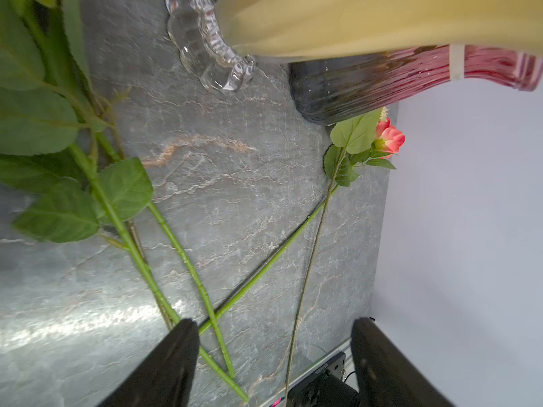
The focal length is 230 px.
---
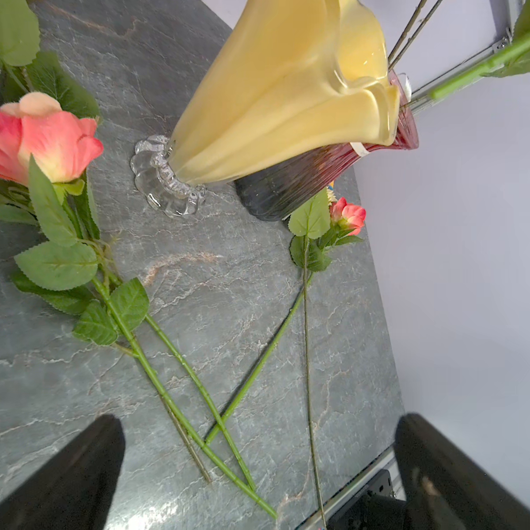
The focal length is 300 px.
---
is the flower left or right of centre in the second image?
left
